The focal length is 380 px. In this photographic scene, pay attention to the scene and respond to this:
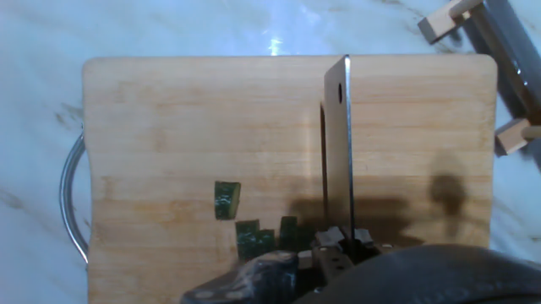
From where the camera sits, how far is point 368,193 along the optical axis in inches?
12.38

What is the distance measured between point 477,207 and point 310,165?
14.0 cm

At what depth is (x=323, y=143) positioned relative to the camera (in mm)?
307

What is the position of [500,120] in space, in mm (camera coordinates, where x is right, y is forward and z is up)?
(190, 326, 29)

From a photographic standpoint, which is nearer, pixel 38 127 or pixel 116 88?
pixel 116 88

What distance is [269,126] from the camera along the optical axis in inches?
12.30

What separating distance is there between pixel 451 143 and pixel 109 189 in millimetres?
283

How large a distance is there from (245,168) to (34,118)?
0.625 feet

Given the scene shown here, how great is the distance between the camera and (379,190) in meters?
0.314

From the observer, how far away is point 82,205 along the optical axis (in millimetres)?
334

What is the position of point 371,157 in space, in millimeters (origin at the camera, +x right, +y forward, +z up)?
(78, 313, -2)

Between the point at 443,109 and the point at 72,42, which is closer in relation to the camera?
the point at 443,109

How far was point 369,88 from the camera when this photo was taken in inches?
12.16

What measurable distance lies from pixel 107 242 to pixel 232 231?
0.105 meters

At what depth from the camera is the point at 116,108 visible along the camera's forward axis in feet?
1.027

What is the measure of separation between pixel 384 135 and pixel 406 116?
23 millimetres

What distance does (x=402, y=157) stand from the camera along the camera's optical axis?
312 millimetres

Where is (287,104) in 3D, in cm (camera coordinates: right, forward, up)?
(1.0, 31.1, 4.1)

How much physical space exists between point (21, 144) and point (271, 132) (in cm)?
22.0

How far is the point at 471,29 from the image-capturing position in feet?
1.060
